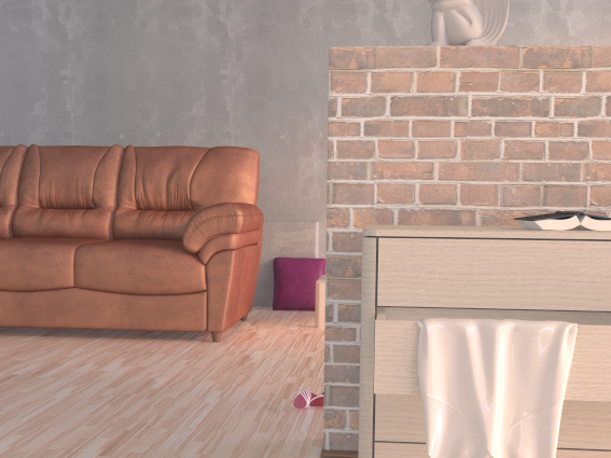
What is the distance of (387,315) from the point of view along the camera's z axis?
7.01ft

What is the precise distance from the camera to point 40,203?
17.1 ft

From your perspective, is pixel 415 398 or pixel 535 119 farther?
pixel 535 119

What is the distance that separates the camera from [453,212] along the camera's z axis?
7.97ft

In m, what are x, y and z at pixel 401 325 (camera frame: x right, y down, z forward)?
(0.18, 0.18, 1.78)

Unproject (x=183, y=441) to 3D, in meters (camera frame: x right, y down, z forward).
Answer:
(-0.34, 0.59, 2.62)

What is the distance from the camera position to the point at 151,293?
14.6 feet

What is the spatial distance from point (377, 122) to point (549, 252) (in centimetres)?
65

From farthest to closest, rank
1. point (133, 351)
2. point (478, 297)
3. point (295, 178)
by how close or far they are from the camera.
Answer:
1. point (295, 178)
2. point (133, 351)
3. point (478, 297)

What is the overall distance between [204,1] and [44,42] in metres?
1.08

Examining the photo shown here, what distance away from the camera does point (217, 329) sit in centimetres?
444

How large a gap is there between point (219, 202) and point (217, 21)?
61.7 inches

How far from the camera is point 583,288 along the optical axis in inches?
77.0

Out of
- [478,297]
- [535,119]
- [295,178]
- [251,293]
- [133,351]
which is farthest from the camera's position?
[295,178]

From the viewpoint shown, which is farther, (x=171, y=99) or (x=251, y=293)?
(x=171, y=99)

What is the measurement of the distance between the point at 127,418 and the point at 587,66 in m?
1.65

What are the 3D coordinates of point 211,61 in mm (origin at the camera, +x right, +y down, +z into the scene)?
(-599, -1060, 6158)

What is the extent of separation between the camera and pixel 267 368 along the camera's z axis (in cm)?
379

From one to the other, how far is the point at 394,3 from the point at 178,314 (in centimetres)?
266

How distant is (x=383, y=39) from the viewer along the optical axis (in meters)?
6.06

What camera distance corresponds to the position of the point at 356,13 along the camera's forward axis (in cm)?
607

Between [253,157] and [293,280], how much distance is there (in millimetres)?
925

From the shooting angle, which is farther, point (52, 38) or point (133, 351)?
point (52, 38)
